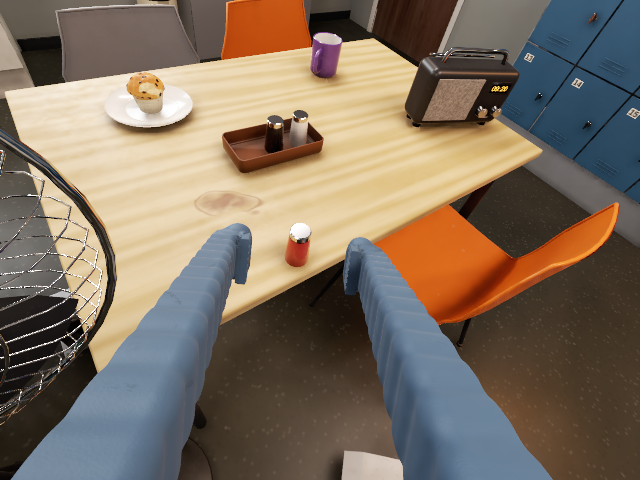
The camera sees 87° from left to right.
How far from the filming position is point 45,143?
648 millimetres

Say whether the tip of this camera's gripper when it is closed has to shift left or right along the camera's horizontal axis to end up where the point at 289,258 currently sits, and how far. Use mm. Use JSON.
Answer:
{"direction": "left", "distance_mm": 30}

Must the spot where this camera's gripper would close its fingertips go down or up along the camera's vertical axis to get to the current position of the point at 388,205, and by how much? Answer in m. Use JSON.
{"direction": "up", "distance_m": 0.087}

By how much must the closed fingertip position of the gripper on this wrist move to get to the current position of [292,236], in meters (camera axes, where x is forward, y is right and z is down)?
(0.206, -0.022, -0.021)

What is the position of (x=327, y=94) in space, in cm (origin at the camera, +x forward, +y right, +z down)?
(92.6, 2.1, -40.1)

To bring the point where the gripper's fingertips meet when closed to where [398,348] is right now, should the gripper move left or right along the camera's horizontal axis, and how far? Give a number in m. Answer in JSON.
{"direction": "right", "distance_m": 0.048}

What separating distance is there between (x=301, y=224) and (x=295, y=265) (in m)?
0.07

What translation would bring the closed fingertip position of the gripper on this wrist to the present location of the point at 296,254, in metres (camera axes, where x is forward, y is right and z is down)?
(0.231, -0.018, 0.007)

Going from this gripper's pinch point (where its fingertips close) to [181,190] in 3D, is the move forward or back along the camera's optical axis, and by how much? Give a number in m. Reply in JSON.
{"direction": "forward", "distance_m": 0.324}

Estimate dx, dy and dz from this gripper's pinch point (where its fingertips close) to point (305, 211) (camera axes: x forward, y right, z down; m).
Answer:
(0.338, -0.008, -0.070)

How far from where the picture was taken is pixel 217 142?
0.73 metres

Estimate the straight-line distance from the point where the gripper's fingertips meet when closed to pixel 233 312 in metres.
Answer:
0.24

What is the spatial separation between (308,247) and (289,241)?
0.03 metres

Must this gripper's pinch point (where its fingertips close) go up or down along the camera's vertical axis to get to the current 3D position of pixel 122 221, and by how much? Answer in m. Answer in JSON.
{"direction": "up", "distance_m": 0.047}

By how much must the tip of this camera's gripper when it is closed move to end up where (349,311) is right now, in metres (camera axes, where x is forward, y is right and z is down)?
(1.051, 0.138, 0.272)

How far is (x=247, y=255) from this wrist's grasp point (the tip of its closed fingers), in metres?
0.05

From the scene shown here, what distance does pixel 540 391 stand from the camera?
1266 mm

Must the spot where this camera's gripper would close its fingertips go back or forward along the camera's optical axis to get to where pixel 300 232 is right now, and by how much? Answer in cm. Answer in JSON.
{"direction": "forward", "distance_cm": 21.1}

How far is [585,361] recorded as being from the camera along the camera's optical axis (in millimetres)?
1374

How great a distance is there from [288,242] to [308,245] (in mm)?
32
